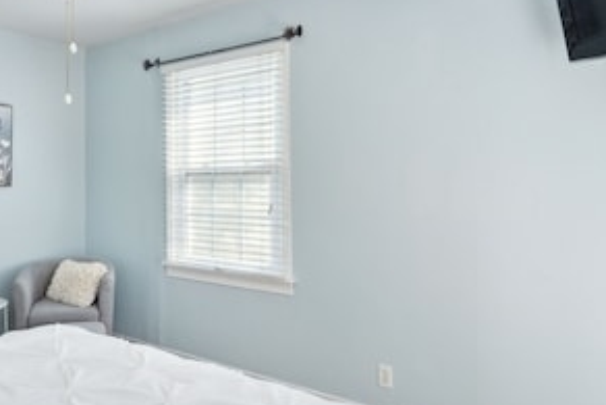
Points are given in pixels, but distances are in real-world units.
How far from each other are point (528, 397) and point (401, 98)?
152 cm

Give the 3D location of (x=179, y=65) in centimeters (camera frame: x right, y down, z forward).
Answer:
(-88, -96, 373)

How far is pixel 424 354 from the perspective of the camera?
118 inches

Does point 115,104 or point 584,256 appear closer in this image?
point 584,256

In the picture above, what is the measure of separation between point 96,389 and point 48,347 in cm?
52

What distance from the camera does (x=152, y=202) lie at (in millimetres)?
3943

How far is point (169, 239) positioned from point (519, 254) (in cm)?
222

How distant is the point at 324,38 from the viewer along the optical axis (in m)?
3.22

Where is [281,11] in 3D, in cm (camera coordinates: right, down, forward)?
(-16, -116, 336)

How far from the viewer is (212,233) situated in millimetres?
3699

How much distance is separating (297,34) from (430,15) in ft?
2.46

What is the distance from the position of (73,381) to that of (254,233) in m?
1.85

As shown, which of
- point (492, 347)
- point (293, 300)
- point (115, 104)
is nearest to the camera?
point (492, 347)

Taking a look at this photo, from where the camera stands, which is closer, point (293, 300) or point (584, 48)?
point (584, 48)

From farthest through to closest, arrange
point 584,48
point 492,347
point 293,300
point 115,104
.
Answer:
1. point 115,104
2. point 293,300
3. point 492,347
4. point 584,48

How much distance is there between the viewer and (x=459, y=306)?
115 inches

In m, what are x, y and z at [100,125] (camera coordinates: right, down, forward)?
(-1.65, -0.62, 4.22)

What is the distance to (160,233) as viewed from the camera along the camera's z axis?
391 cm

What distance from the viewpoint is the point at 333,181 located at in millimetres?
3222

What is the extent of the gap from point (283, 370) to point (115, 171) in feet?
6.47

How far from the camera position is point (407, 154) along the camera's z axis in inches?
119

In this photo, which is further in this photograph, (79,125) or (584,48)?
(79,125)

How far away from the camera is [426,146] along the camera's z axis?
297 centimetres
